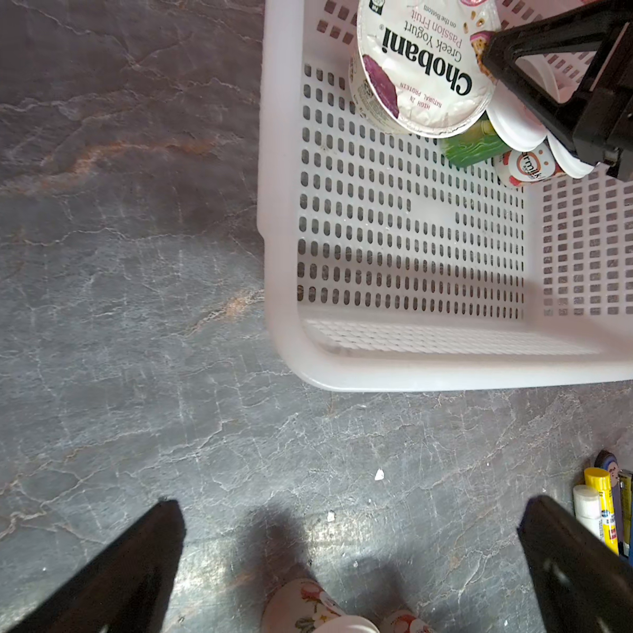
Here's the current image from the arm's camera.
where's the Chobani yogurt at (422, 82) from the tool tip, lateral vertical and depth
1. right 1.8 in, up 4.3 in, forward 8.5 in 2. left 1.8 in, down 4.3 in, forward 8.5 in 3. left 1.8 in, up 4.3 in, forward 8.5 in 4. right 1.8 in, down 4.3 in, forward 8.5 in
1
